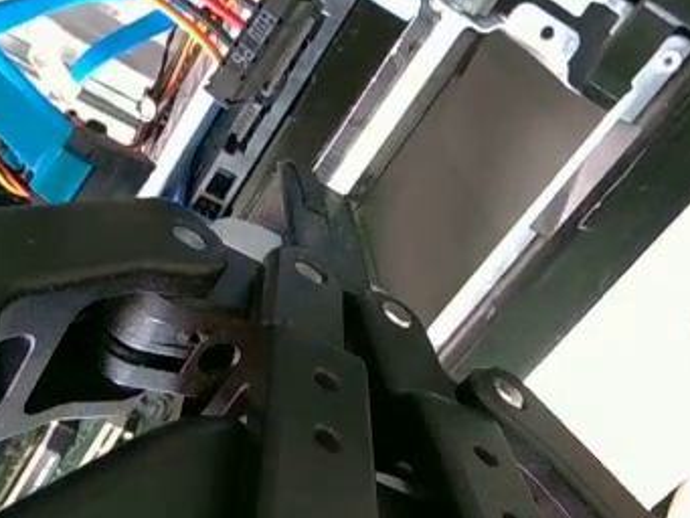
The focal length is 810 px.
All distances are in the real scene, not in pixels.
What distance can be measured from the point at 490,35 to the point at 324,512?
265 mm

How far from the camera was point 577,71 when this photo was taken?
0.18 m

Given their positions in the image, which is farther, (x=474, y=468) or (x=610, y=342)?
(x=610, y=342)

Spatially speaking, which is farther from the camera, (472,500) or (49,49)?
(49,49)

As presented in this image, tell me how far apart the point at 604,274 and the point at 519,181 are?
0.05m

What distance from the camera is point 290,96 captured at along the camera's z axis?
0.19 meters

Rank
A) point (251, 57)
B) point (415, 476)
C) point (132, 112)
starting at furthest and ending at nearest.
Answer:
point (132, 112), point (251, 57), point (415, 476)

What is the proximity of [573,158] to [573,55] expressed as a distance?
0.02 meters

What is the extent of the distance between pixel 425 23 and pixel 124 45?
0.12 metres

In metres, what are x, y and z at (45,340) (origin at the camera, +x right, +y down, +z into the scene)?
(-0.037, 0.010, 0.096)

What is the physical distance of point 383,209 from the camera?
1.100 ft

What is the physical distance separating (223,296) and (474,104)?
7.86 inches

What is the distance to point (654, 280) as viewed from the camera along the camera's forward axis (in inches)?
16.22

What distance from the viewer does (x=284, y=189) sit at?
0.503ft

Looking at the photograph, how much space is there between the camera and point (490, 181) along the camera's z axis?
10.16 inches

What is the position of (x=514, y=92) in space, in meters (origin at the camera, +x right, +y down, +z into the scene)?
(0.054, -0.054, 0.269)

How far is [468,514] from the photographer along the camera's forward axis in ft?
0.29

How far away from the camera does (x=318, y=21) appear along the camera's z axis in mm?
180

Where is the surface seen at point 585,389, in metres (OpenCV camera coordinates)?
(0.126, 0.069, 0.442)

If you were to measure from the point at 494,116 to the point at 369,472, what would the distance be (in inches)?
8.21

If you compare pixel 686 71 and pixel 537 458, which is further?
pixel 686 71

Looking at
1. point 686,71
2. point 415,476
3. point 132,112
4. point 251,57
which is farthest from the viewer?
point 132,112

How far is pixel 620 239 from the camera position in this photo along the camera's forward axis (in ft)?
0.62
